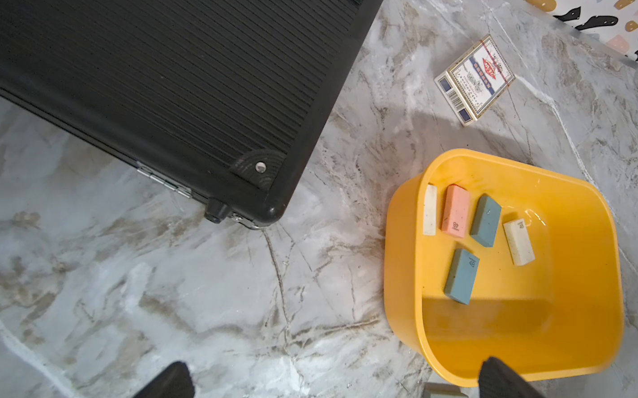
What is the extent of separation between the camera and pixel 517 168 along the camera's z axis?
0.823 ft

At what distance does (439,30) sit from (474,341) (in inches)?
12.06

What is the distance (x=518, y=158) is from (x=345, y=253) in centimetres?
24.7

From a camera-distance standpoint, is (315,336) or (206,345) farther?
(315,336)

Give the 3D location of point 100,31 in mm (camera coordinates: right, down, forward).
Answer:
(-114, -82, 167)

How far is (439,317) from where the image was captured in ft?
0.899

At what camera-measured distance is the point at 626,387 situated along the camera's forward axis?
35.6 cm

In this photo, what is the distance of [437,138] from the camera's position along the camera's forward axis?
1.011ft

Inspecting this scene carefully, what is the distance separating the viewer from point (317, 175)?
258 mm

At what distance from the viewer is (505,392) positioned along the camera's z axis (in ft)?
0.251

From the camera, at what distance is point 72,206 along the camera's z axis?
20.1 centimetres

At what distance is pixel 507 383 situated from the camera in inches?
3.02

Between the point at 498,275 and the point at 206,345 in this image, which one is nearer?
the point at 206,345

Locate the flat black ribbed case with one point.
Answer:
(143, 64)

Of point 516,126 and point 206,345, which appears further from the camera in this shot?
point 516,126

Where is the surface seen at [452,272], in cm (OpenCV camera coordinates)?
(12.7, 6.6, 27.9)

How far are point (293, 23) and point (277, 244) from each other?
147 millimetres

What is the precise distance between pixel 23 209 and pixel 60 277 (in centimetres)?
4.4
